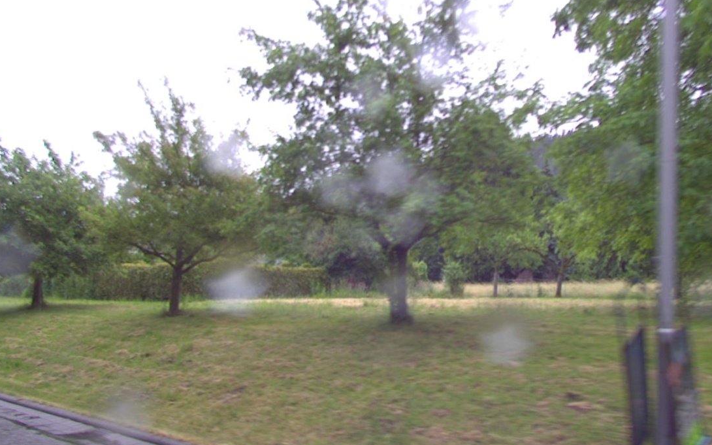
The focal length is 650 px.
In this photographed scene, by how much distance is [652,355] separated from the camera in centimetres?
730

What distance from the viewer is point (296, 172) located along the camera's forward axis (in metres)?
11.8

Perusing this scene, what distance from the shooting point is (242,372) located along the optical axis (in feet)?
30.4

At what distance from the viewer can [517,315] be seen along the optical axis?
12103 millimetres

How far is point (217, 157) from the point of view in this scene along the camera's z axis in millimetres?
16021

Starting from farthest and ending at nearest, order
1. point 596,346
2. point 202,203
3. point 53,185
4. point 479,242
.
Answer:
1. point 53,185
2. point 202,203
3. point 479,242
4. point 596,346

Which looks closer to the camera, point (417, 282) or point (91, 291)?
point (91, 291)

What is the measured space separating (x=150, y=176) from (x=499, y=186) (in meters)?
8.39

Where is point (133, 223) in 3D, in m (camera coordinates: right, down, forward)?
(-4.95, 0.05, 14.98)

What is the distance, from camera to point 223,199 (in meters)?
14.3

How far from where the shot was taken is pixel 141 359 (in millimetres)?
11389

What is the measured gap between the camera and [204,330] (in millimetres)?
12994

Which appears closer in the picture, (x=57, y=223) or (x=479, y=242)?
(x=479, y=242)

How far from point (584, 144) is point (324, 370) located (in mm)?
5931

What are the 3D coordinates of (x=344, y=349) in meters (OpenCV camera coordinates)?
(-0.16, 1.82, 9.54)

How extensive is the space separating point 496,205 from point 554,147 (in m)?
2.78

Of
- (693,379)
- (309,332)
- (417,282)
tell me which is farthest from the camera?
(417,282)

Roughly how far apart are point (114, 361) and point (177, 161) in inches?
185

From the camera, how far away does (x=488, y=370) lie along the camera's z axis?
7.50 metres

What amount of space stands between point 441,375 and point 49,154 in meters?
19.4

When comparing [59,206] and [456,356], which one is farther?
[59,206]

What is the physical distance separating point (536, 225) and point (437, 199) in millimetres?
2915

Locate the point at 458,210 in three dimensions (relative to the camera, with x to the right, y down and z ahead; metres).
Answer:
(1.39, -0.15, 8.69)
